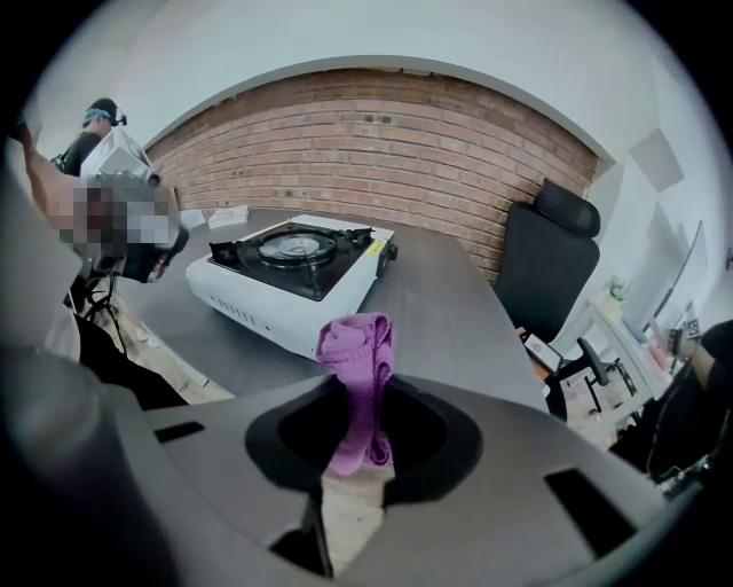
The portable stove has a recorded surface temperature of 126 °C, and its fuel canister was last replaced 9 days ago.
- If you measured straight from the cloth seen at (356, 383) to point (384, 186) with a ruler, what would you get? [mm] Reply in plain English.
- Estimated: 804 mm.
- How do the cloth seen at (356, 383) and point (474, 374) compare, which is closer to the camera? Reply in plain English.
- The cloth seen at (356, 383), by the look of it.
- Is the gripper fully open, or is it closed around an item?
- Closed around an item
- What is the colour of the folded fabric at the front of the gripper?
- Purple
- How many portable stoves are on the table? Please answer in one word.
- One
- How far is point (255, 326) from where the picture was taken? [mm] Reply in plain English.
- The depth is 181 mm.
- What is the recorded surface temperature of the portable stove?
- The recorded surface temperature of the portable stove is 126 °C.
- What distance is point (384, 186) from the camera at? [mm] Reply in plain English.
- 702 mm.
